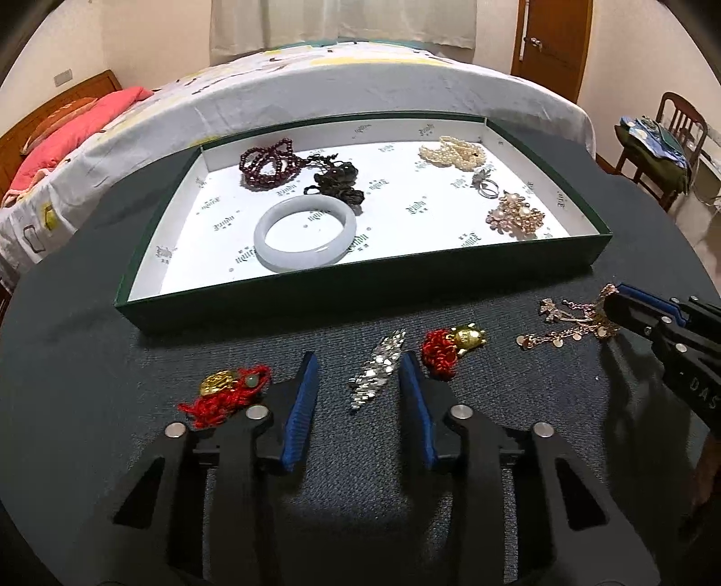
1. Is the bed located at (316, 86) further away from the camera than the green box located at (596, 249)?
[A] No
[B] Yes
[B] Yes
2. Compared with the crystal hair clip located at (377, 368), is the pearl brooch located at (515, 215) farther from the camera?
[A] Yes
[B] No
[A] Yes
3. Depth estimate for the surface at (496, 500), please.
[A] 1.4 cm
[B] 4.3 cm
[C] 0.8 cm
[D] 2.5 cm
[B] 4.3 cm
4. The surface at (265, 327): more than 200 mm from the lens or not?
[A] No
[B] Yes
[A] No
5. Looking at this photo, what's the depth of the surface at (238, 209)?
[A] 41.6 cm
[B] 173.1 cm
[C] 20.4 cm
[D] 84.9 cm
[C] 20.4 cm
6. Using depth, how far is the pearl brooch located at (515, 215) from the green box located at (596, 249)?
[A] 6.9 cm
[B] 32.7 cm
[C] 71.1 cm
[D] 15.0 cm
[A] 6.9 cm
